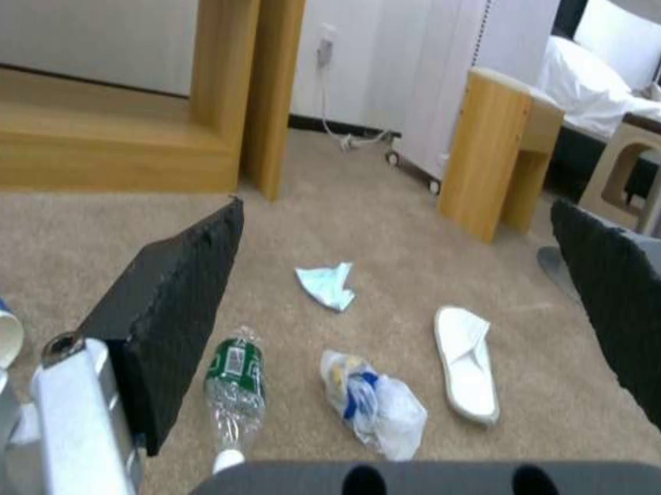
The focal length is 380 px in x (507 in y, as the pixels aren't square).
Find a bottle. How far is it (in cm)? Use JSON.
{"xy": [234, 381], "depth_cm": 47.1}
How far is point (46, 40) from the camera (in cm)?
116.2
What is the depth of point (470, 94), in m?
1.319
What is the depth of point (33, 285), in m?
0.549
